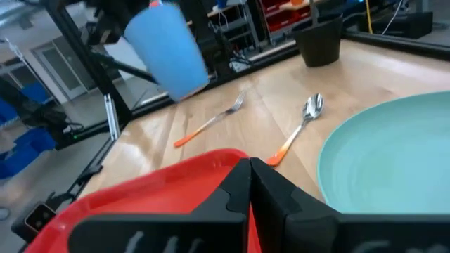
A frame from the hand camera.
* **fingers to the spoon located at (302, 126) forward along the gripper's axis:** 0.250 metres
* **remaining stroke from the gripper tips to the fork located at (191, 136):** 0.349 metres
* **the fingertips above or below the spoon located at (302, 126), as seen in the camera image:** below
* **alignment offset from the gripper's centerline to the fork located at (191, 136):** left: 0.084 metres / down: 0.129 metres
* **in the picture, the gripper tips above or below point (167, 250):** above
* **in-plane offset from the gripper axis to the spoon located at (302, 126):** right: 0.112 metres / down: 0.069 metres
